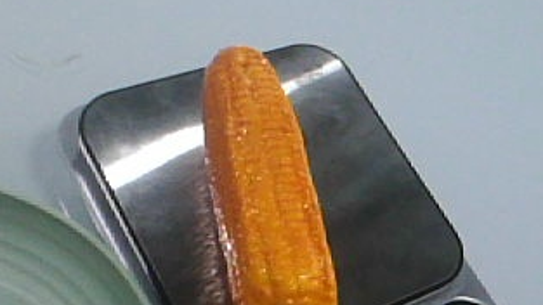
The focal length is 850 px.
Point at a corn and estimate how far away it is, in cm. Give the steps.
Pixel: (259, 170)
Endpoints: (213, 206), (313, 186)
Size in pixels = √((313 − 213)² + (206 − 186)²) = 102 px
Physical size ≈ 4.1 cm
Depth = focal length × physical size / size in pixels = 850 × 4.1 / 102 = 34.2 cm
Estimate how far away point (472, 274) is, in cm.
39.5
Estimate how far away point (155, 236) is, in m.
0.343
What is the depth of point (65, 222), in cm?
34.5
